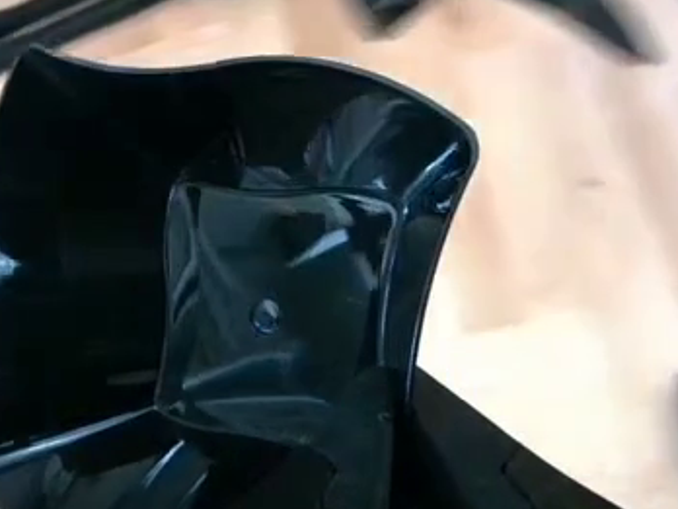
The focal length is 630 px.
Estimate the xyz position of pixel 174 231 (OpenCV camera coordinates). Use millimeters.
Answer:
(-39, -5, 150)

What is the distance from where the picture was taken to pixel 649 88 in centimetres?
44.8

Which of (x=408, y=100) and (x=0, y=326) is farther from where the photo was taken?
(x=0, y=326)

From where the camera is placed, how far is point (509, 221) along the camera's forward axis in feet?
1.441

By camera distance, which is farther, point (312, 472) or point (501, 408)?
point (501, 408)

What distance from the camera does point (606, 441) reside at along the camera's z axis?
35.9 centimetres

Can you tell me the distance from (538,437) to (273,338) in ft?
0.941

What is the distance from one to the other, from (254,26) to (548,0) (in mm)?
404

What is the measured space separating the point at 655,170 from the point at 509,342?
0.151 meters

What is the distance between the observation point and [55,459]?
135mm

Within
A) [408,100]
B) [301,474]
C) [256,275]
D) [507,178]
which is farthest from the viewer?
[507,178]

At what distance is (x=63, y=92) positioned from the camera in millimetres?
143

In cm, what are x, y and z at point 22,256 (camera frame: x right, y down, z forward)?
(-7.4, 0.1, 14.5)

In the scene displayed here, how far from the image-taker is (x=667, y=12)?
0.468 m

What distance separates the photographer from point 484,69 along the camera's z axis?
50.1 cm

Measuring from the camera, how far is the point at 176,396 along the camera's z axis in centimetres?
14.2

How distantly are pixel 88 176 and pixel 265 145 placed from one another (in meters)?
0.045

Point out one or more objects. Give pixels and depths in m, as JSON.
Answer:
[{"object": "wavy-rimmed black dish", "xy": [221, 283], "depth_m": 0.143}]
